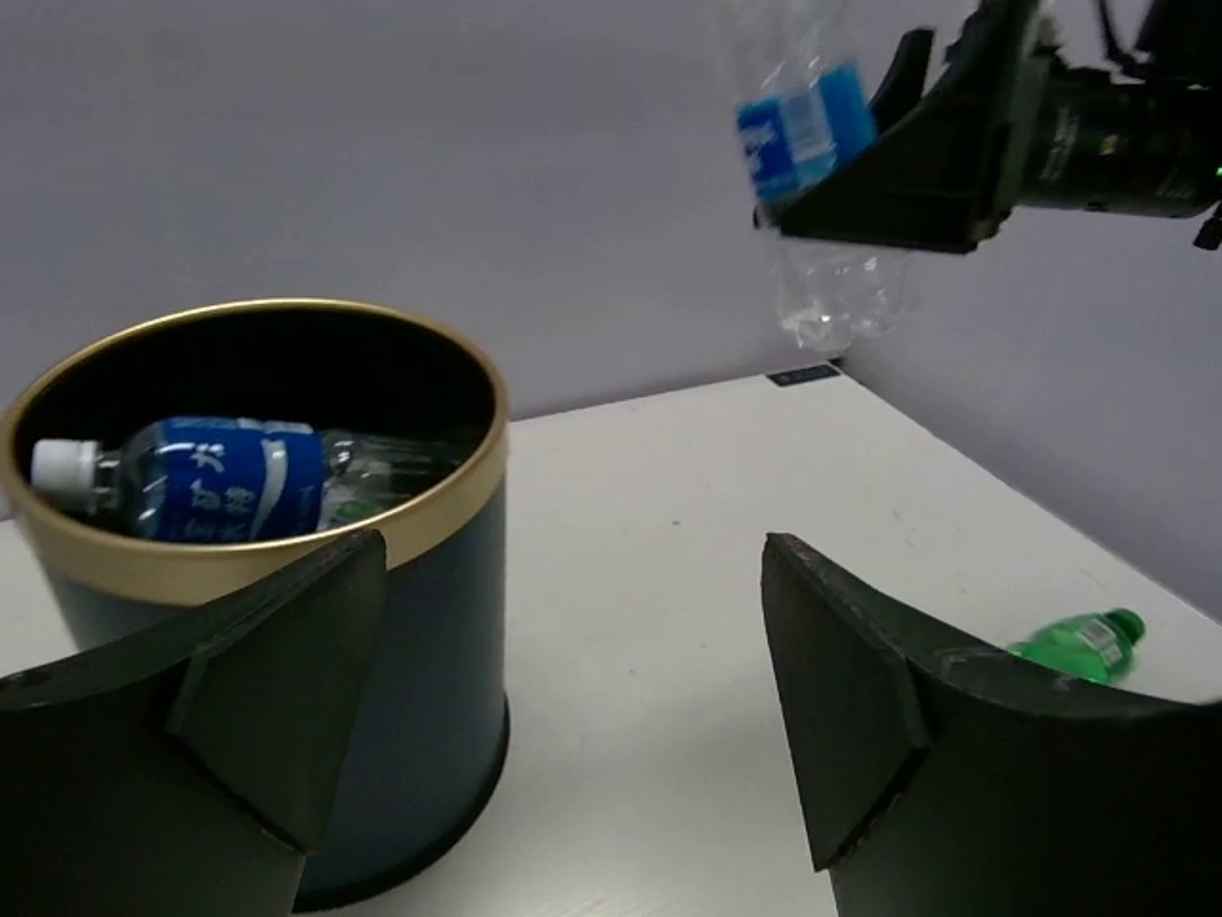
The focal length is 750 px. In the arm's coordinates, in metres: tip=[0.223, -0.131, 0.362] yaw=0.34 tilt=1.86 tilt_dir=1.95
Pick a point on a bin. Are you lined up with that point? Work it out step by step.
Bin: at (363, 765)
Where the gripper would land, going straight down: below the image
Error right in the image ≈ -0.082 m
Error up in the image ≈ 0.104 m
Image right, in the arm's axes = (cos(yaw), sin(yaw)) = (cos(0.34), sin(0.34)) = (0.943, 0.333)
Image up, in the arm's axes = (-sin(yaw), cos(yaw)) = (-0.333, 0.943)
Move = error right × image right + error up × image up = -0.082 × (0.943, 0.333) + 0.104 × (-0.333, 0.943) = (-0.112, 0.071) m
Goal = tip + move = (0.223, -0.131) + (-0.112, 0.071) = (0.111, -0.060) m
Distance to move = √((-0.112)² + 0.071²) = 0.133 m
Lined up (within 0.02 m)? 0.133 ≥ 0.02, so no
